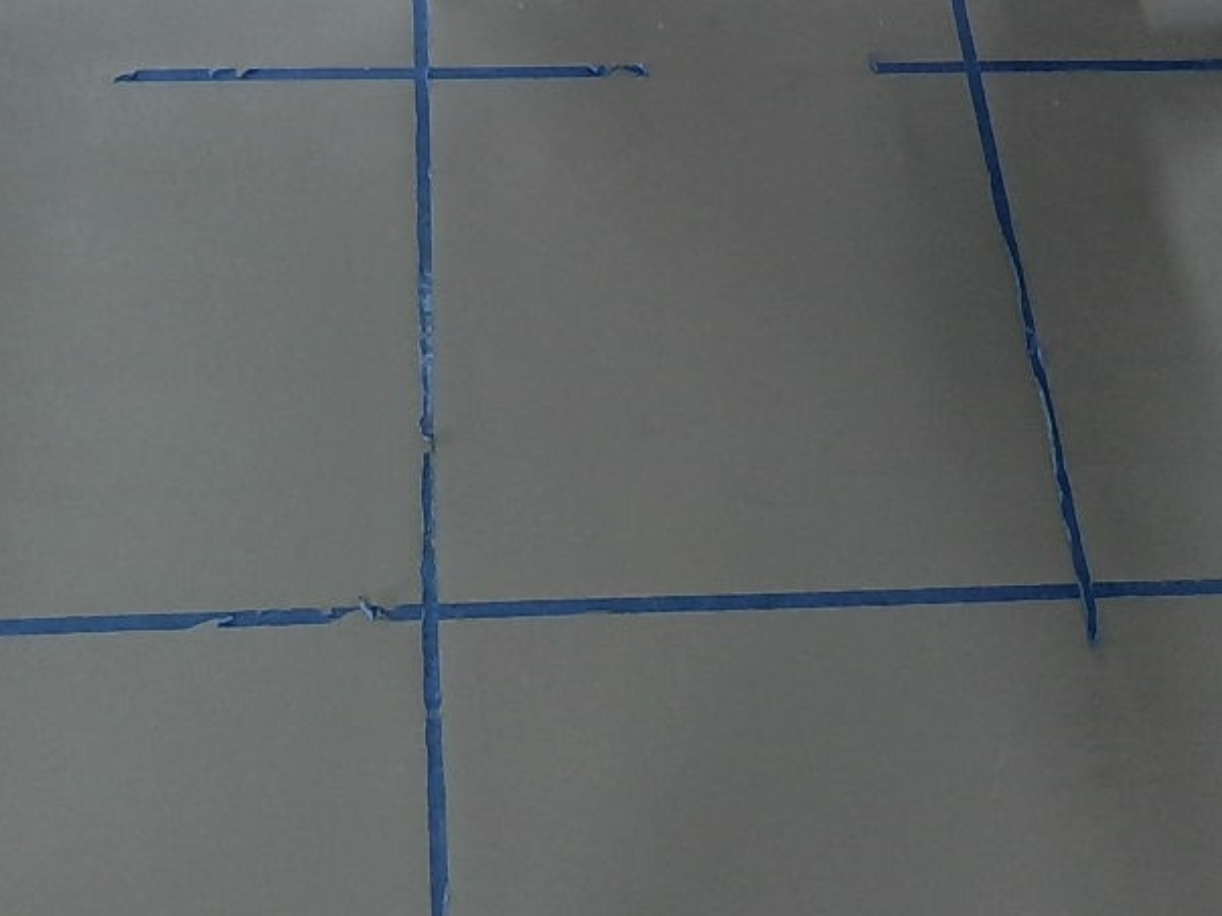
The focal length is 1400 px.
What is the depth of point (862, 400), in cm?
90.8
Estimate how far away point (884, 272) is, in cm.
95.1
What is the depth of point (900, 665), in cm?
83.8
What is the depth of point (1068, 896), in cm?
78.3
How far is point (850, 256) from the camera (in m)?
0.957
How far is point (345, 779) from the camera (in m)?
0.792
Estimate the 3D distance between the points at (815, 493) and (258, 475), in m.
0.349
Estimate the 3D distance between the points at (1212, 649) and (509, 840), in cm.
44.0
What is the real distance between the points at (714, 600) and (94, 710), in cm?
36.8
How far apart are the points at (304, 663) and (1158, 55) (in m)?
0.756
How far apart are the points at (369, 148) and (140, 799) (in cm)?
45.6
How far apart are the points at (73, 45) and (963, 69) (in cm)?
64.2
